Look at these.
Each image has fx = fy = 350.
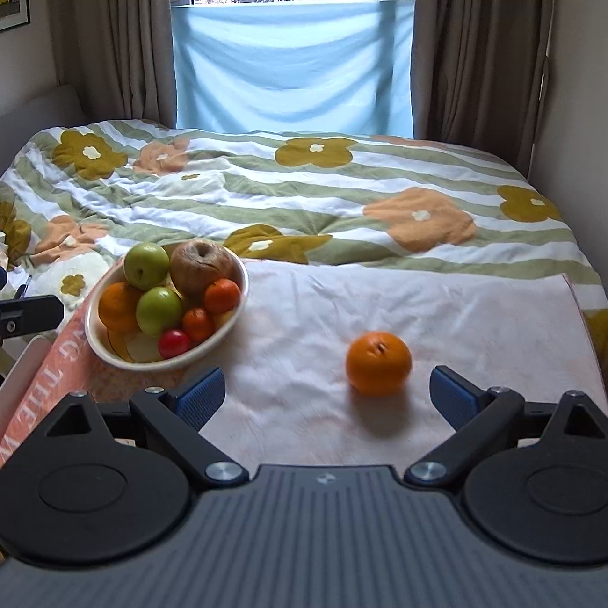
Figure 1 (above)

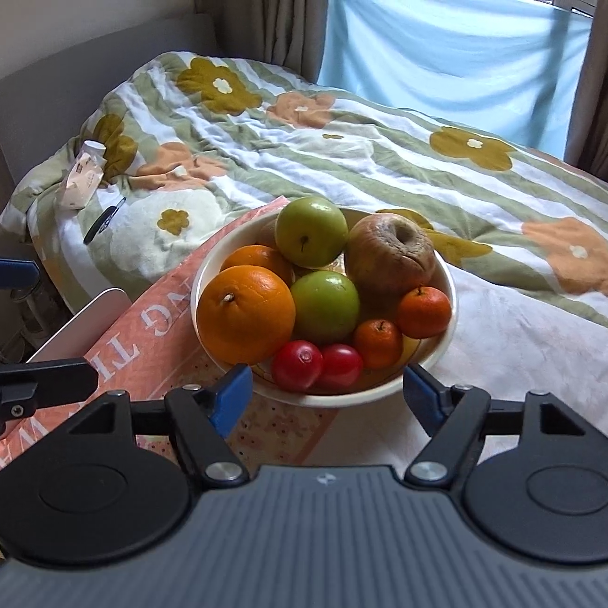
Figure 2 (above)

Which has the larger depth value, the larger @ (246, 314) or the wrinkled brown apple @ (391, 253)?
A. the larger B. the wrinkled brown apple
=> B. the wrinkled brown apple
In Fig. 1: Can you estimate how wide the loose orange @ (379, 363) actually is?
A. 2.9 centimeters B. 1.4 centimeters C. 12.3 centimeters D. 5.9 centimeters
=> D. 5.9 centimeters
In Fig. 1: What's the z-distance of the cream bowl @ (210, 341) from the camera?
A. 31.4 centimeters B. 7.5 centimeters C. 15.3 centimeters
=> A. 31.4 centimeters
